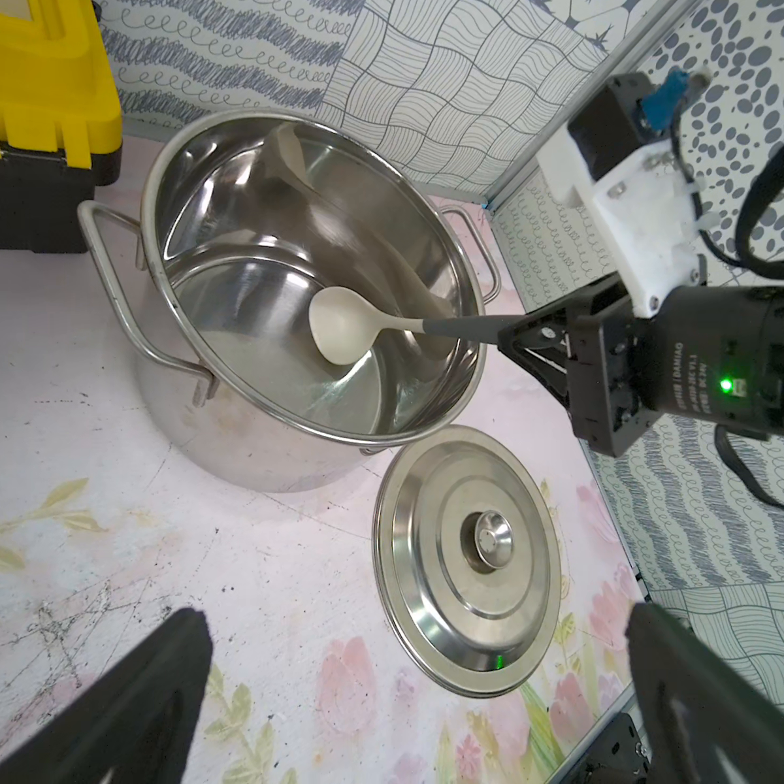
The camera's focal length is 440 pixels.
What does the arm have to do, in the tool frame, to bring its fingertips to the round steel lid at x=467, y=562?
5.4 cm to the right; 28.4 cm down; 27.4 cm forward.
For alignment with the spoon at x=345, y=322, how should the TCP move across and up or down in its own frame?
7.6 cm to the left; 7.1 cm down.
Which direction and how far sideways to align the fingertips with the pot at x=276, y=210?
13.8 cm to the left.
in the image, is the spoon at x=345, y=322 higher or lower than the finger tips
Higher.
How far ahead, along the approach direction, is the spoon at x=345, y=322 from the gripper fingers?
About 38.3 cm.
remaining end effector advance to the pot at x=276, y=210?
About 39.4 cm.
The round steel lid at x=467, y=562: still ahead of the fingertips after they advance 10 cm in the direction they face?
Yes.
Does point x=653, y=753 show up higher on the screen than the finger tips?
No.
